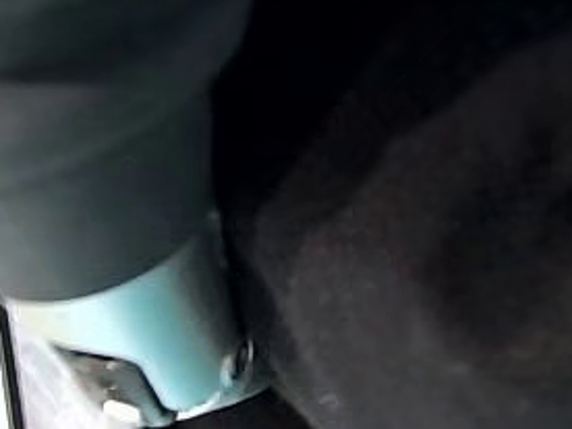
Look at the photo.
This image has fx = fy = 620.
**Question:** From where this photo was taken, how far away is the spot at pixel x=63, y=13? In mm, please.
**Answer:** The spot at pixel x=63, y=13 sits about 66 millimeters away.

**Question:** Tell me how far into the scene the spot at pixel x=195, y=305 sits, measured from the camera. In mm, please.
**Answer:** It's about 97 millimeters away.

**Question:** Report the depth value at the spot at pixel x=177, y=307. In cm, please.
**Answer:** I'd say 9.8 centimeters.

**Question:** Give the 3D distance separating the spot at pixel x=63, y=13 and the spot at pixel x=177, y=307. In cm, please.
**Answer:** The distance is about 4.8 centimeters.

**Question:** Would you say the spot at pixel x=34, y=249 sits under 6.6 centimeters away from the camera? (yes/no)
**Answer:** no

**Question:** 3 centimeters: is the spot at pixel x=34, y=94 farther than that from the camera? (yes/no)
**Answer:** yes

